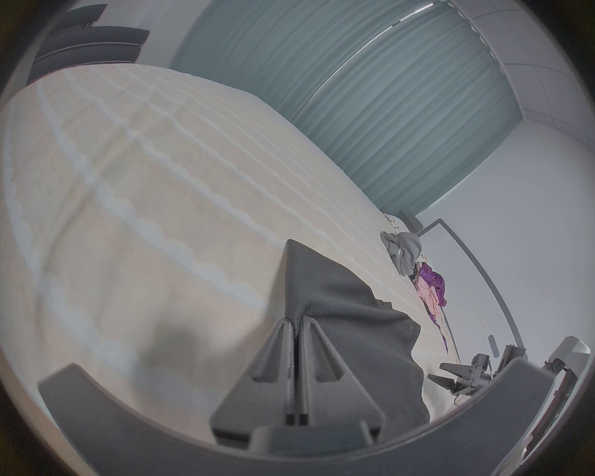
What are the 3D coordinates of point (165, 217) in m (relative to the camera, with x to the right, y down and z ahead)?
(-0.103, -0.016, 0.105)

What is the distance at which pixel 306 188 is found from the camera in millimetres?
337

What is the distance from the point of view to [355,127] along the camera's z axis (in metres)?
1.228

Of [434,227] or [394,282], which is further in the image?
[434,227]

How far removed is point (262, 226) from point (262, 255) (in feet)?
0.127

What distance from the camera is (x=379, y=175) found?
57.52 inches

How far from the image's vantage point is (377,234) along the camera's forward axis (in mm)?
599

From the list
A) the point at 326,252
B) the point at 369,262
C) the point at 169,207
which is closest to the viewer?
the point at 169,207

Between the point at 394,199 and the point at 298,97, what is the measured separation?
141.2 centimetres

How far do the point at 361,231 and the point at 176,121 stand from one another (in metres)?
0.485

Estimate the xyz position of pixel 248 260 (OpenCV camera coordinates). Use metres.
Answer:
(-0.043, 0.020, 0.139)

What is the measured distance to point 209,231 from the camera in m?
0.128

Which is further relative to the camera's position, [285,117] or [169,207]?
[285,117]

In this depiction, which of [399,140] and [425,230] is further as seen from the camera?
[425,230]

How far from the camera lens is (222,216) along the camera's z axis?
0.147m

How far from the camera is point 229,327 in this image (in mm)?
95

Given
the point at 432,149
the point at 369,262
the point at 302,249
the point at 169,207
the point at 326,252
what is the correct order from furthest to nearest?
the point at 432,149, the point at 369,262, the point at 326,252, the point at 302,249, the point at 169,207

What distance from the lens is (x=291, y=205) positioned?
0.824ft

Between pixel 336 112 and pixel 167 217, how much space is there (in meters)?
1.594

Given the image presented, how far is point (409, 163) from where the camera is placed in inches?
52.12

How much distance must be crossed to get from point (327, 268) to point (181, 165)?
195 mm

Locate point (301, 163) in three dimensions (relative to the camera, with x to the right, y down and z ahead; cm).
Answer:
(1.4, -22.0, 44.6)

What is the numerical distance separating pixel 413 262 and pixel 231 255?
60.5 centimetres
